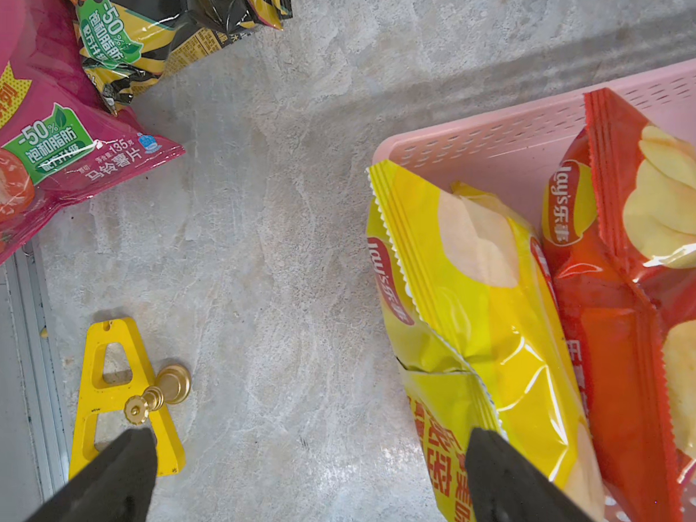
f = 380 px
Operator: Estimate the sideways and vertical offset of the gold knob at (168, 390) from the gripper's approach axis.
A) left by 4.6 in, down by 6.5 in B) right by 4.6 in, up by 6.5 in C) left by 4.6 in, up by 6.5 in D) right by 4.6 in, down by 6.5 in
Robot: A)
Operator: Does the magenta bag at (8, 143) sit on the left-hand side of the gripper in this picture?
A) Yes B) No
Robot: A)
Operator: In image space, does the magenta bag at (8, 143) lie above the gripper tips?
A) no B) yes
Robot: B)
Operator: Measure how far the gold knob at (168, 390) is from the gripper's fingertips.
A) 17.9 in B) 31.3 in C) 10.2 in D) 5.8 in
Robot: C)
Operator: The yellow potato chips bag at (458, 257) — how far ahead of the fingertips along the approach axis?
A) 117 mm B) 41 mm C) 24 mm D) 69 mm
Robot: D)
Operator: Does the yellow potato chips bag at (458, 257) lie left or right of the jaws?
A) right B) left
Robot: A)
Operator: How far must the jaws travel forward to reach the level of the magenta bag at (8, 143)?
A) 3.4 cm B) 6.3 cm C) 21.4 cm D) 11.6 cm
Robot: C)
